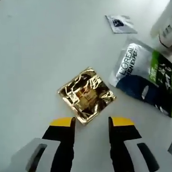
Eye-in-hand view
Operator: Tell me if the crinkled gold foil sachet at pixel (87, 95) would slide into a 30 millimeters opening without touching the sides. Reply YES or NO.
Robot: NO
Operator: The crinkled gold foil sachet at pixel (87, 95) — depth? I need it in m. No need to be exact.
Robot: about 0.14 meters
